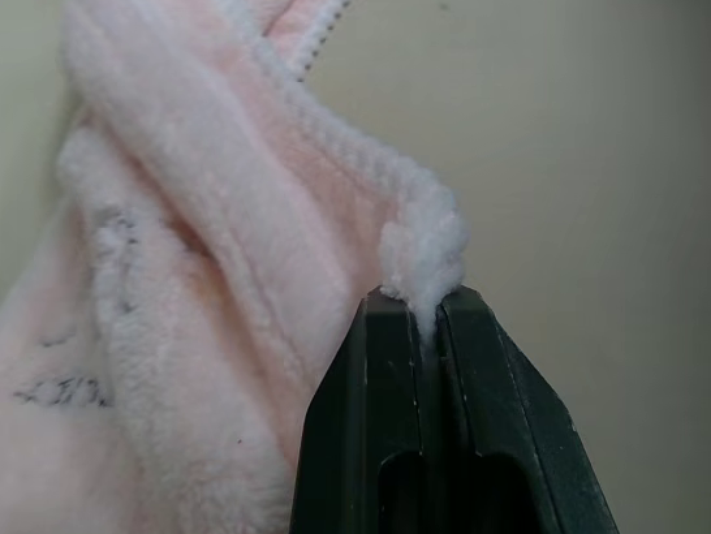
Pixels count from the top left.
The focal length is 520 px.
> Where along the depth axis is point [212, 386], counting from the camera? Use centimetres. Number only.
9.3
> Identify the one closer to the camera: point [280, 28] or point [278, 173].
point [278, 173]
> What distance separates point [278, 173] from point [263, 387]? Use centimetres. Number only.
4.5
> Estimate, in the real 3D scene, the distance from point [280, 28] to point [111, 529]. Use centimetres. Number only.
16.0
